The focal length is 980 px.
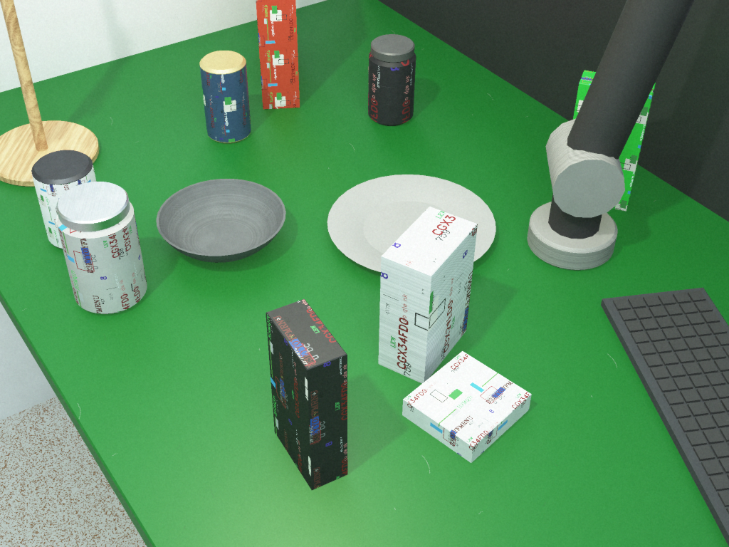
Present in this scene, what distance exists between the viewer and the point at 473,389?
104.8 cm

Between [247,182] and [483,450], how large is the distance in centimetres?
50.8

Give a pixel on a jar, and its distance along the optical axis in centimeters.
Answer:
(391, 80), 144.2 centimeters

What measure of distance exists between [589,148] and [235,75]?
1.711ft

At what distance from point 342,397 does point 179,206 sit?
18.97 inches

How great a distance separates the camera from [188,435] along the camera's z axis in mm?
1030

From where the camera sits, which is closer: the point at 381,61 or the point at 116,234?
the point at 116,234

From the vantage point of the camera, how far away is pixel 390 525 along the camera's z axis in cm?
94.6

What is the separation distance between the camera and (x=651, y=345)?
1116 mm

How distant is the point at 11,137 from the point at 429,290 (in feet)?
2.507

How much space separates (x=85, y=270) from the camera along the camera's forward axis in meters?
1.121

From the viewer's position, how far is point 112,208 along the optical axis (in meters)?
1.100

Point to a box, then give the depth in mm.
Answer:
[308, 392], 885 mm

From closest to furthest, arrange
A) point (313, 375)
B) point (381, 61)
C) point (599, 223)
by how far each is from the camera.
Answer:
point (313, 375), point (599, 223), point (381, 61)

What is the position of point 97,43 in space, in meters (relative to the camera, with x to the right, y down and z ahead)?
(-0.440, -0.378, 1.617)

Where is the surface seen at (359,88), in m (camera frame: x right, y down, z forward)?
(-0.007, -0.298, 1.586)

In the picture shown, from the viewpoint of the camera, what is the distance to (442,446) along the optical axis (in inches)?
40.23

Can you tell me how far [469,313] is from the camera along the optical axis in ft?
3.865

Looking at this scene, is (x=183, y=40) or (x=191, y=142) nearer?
(x=191, y=142)
